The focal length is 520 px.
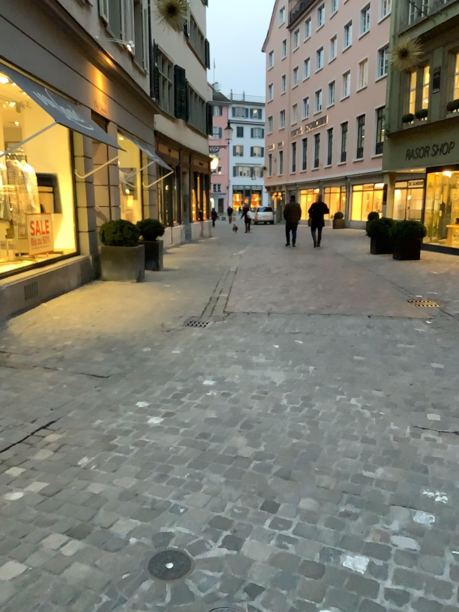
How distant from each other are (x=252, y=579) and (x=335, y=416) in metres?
1.56

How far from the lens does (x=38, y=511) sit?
2244 millimetres

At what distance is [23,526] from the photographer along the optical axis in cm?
214

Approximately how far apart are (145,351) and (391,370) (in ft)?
6.89

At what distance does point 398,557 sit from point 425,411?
154 centimetres

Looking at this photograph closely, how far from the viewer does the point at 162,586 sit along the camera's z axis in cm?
180

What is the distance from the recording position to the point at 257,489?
2.42m

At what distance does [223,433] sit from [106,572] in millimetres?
1223

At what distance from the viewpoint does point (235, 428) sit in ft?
10.0

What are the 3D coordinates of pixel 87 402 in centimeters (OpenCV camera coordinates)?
(-96, 65, 350)

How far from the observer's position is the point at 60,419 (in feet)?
10.6

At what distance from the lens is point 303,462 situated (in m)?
2.67

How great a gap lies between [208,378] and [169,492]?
1.60 metres

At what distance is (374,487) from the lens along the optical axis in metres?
2.45

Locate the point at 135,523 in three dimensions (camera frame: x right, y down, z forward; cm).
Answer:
(-39, 90, 214)

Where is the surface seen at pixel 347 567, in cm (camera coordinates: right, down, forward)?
(43, 96, 191)

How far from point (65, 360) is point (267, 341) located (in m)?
1.84

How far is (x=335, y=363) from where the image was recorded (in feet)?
14.2
